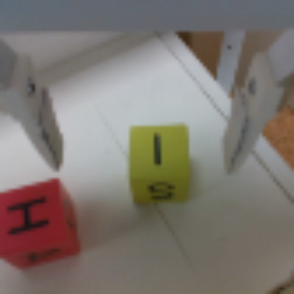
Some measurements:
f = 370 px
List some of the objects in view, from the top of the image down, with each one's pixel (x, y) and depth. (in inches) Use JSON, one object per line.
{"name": "yellow letter cube", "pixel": [159, 155], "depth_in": 8.8}
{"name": "red letter cube", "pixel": [36, 222], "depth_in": 7.3}

